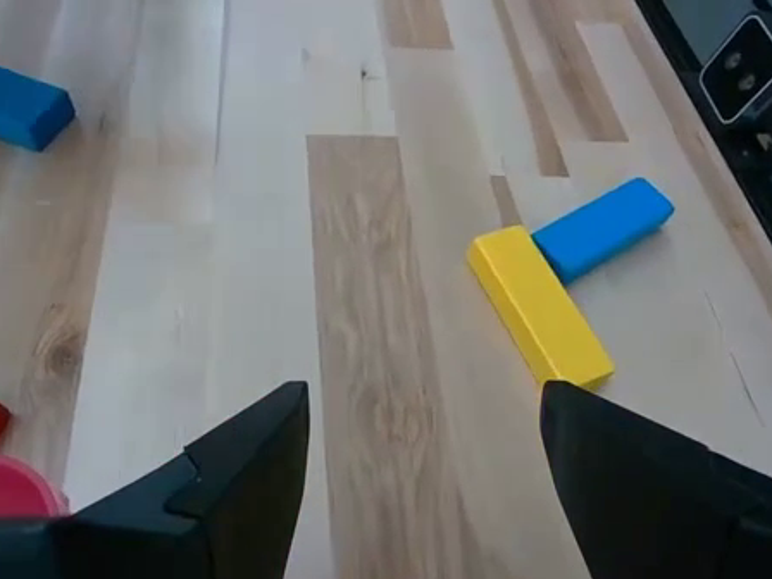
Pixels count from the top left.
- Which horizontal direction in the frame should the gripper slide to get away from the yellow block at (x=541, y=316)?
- left
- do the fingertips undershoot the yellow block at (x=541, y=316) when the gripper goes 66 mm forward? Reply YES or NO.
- YES
